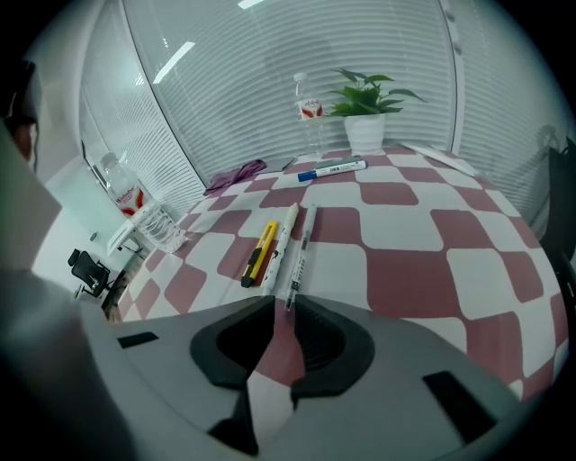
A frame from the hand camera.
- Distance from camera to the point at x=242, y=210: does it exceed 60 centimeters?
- No.
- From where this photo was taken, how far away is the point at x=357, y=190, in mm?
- 200 millimeters.
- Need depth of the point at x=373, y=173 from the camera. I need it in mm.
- 223 millimeters.
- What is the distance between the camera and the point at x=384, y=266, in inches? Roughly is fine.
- 4 inches.
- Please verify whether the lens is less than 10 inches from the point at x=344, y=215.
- Yes.
